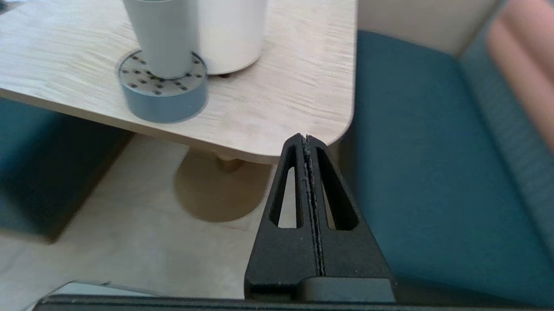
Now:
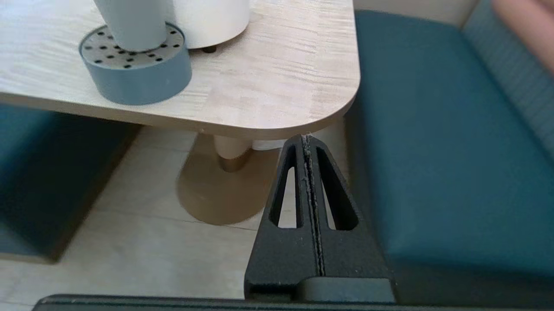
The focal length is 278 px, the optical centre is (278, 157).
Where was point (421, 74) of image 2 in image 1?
[413, 101]
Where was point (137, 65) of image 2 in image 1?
[166, 92]
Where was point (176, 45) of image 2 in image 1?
[199, 75]
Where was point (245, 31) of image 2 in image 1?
[257, 60]
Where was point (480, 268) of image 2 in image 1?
[441, 284]
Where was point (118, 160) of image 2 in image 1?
[120, 151]
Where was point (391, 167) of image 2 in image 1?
[374, 186]
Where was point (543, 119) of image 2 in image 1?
[516, 154]
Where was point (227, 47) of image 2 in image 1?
[240, 73]
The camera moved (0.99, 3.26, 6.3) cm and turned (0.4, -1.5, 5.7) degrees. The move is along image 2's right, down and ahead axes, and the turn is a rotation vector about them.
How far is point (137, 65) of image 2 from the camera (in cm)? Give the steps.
Same point in image 1: (166, 92)
Lens distortion: small
Corrected for the turn = (166, 92) rotated by (-0.4, 1.5, -5.7) degrees = (169, 106)
Parallax in y = 106 - 65 = 41 px
Pixels from centre = 106 - 157 = -51 px
Depth = (focal length * move down - pixels from centre * move ahead) / parallax = (278 * 3.26 - (-51) * 6.3) / 41 = (906.28 - (-321.3)) / 41 = 1227.58 / 41 = 29.9 cm
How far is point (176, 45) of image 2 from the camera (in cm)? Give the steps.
Same point in image 1: (199, 75)
Lens distortion: small
Corrected for the turn = (199, 75) rotated by (-0.4, 1.5, -5.7) degrees = (199, 86)
Parallax in y = 86 - 45 = 41 px
Pixels from centre = 86 - 157 = -71 px
Depth = (focal length * move down - pixels from centre * move ahead) / parallax = (278 * 3.26 - (-71) * 6.3) / 41 = (906.28 - (-447.3)) / 41 = 1353.58 / 41 = 33.0 cm
